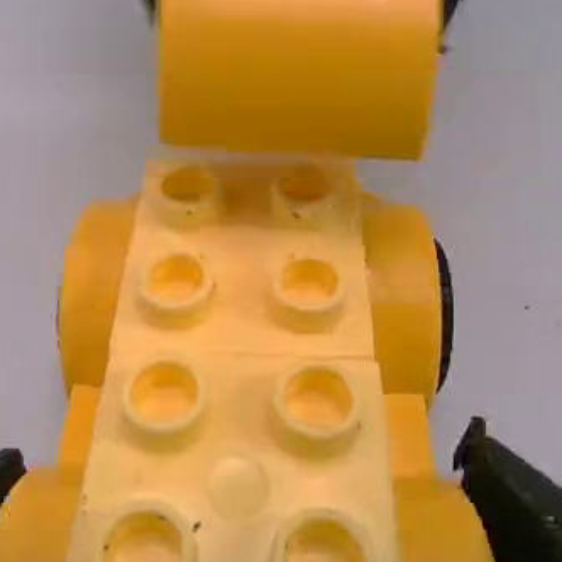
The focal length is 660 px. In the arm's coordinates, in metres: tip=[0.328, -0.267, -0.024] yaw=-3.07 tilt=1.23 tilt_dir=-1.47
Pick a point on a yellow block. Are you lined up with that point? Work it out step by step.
Yellow block: at (300, 7)
Spot straight below the gripper: (244, 478)
Gap right in the picture ≈ 0.011 m
Gap up in the picture ≈ 0.028 m
Picture right, in the arm's axes = (cos(yaw), sin(yaw)) = (cos(-3.07), sin(-3.07)) = (-0.997, -0.072)
Picture up, in the arm's axes = (-sin(yaw), cos(yaw)) = (0.072, -0.997)
Move = gap right · picture right + gap up · picture up = 0.011 · (-0.997, -0.072) + 0.028 · (0.072, -0.997) = (-0.009, -0.029) m
Target = tip + move = (0.328, -0.267) + (-0.009, -0.029) = (0.319, -0.296) m
Distance to move = √((-0.009)² + (-0.029)²) = 0.030 m
Lined up (within 0.02 m)? 0.030 ≥ 0.02, so no
